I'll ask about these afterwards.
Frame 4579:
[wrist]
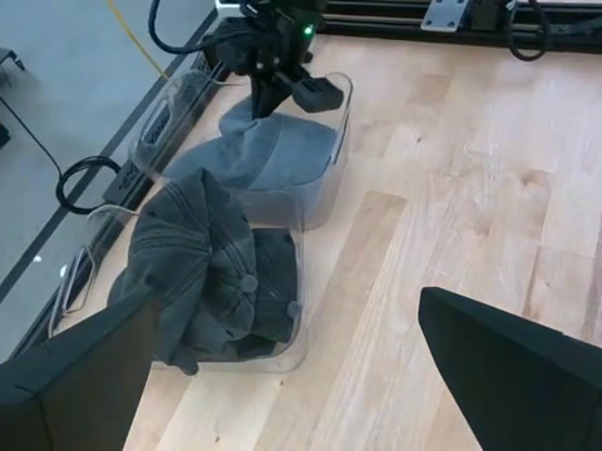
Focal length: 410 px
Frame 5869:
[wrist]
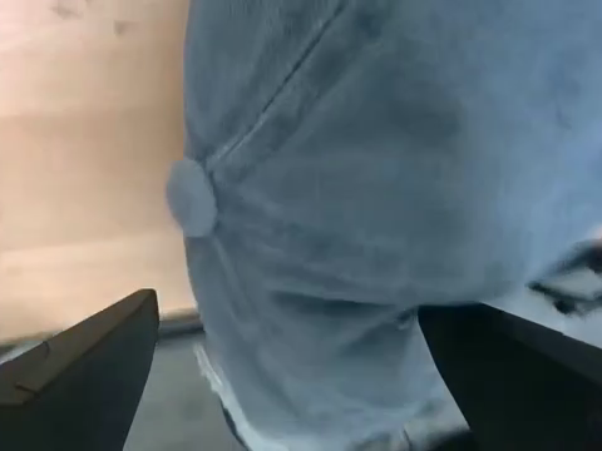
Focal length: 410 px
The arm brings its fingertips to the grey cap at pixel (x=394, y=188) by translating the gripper 20 millimeters to the right, 35 millimeters up and 17 millimeters back.
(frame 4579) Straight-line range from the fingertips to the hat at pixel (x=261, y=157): 412 millimeters.
